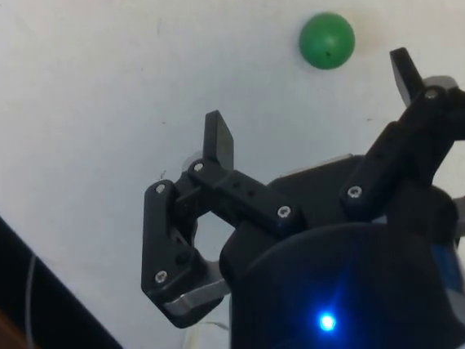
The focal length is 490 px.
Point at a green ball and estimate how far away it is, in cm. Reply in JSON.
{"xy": [326, 39], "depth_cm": 38.3}
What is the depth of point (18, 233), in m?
0.631
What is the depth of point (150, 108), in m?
0.485
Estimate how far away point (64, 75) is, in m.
0.471
